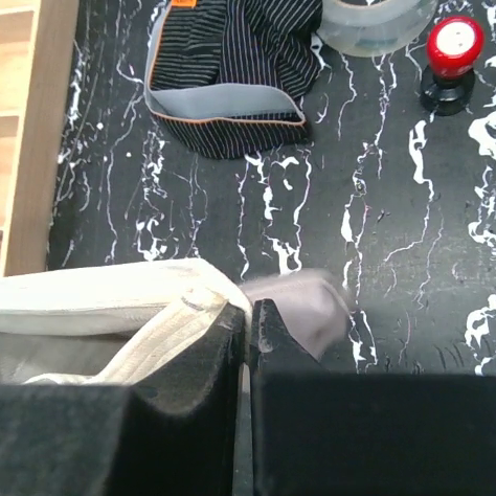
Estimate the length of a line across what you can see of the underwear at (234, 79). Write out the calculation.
Actual size ≈ 15.4 cm
Opposite edges: (144, 79), (313, 79)
Size in pixels = 313 − 144 = 169 px
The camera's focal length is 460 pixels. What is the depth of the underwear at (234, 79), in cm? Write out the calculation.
Depth = focal length × actual size / size in pixels = 460 × 15.4 / 169 = 41.9 cm
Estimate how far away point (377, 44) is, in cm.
37.3
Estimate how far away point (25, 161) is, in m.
0.426
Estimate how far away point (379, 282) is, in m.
0.363
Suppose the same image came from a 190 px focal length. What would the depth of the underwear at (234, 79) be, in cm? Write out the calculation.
Depth = focal length × actual size / size in pixels = 190 × 15.4 / 169 = 17.3 cm
